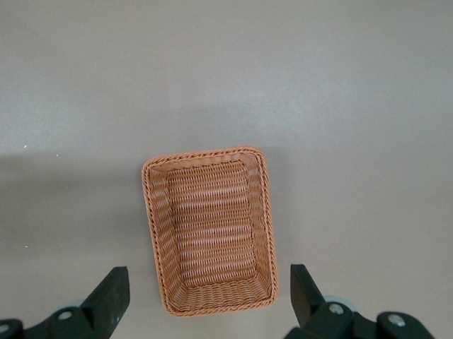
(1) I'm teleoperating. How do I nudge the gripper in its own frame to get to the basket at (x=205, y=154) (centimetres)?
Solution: 2.9 cm left, 4.8 cm up and 37.2 cm forward to get there.
